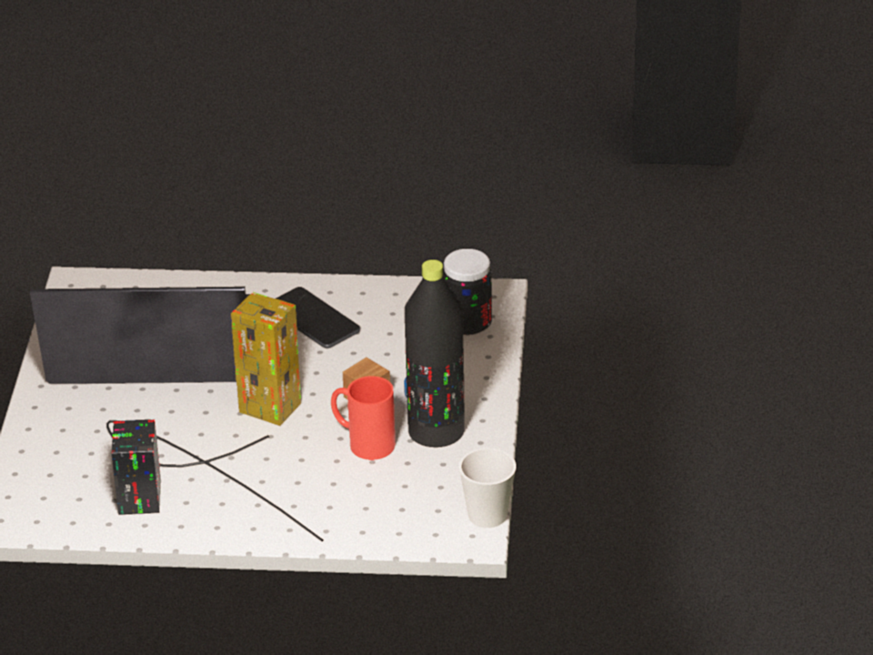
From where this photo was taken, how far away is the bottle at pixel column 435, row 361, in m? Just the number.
4.13

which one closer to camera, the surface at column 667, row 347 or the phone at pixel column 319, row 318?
phone at pixel column 319, row 318

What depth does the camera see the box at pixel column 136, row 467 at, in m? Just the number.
4.07

